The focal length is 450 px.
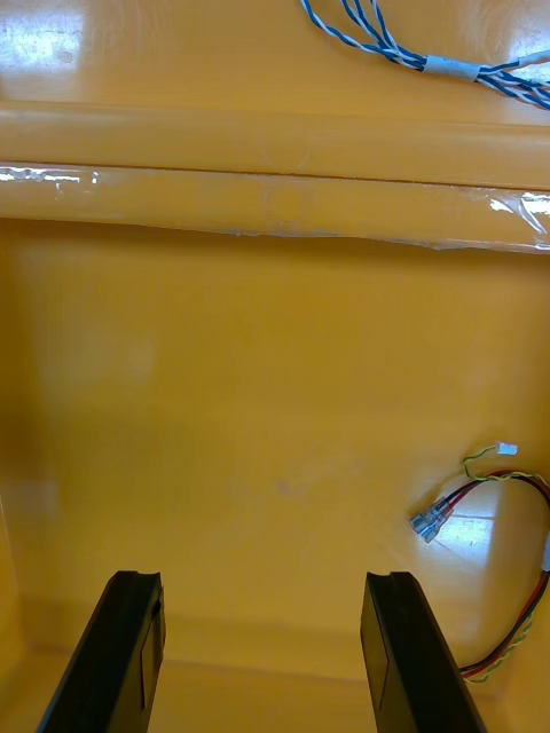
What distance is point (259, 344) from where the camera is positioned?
0.683ft

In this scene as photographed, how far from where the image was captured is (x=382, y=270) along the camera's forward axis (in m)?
0.19

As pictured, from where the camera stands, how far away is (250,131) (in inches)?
5.66

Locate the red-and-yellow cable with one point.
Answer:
[432,525]

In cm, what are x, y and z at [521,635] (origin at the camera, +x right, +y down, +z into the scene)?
(14.7, 15.4, 25.6)

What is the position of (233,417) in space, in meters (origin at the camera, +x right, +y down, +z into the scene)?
(-0.016, 0.025, 0.222)

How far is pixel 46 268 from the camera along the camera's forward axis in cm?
20.2

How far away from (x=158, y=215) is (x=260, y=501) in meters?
0.15

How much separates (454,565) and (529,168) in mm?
200

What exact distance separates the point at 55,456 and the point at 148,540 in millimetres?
69

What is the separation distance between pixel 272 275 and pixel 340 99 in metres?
0.07

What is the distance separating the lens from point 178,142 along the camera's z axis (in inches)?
5.76

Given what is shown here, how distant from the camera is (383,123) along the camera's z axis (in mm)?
143

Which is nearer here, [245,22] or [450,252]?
[245,22]

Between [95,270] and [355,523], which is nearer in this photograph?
[95,270]

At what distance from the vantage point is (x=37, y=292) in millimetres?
207

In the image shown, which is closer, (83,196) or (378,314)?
(83,196)

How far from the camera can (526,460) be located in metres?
0.22
